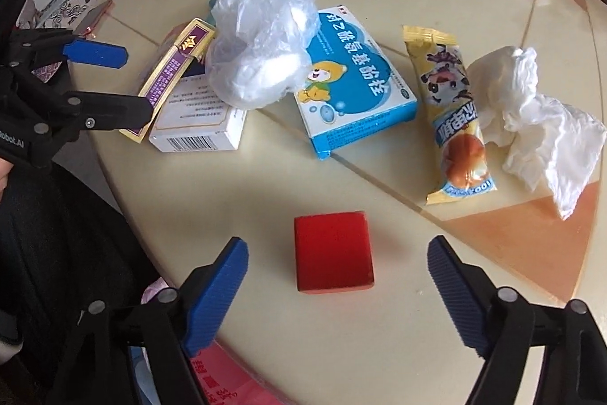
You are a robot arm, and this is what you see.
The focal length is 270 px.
Would pushing the white tissue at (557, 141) to the left, as seen from the camera, move it toward the yellow snack wrapper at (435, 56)?
(A) yes
(B) no
Answer: (A) yes
Of the two upright gridlines in a rule-of-thirds overlay, which one, right or left, is closer to the yellow snack wrapper?
(A) left
(B) right
Answer: (B) right
If this photo were mirrored by mistake, on which side of the red block at (334, 260) would the white tissue appear, right or left?
(A) right
(B) left
Answer: (B) left
Sorting items by how far they are from the camera, farthest first, does the red block at (334, 260) come after the yellow snack wrapper?
(A) no
(B) yes
Answer: (B) yes
